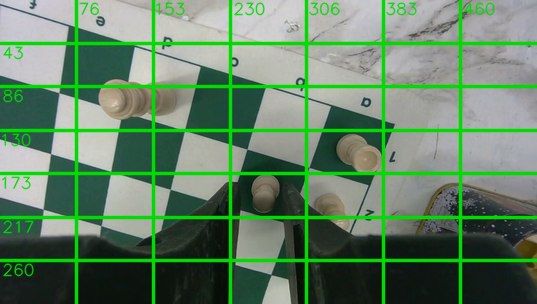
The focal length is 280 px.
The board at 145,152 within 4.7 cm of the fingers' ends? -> no
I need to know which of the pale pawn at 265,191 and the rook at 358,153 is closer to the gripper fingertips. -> the pale pawn
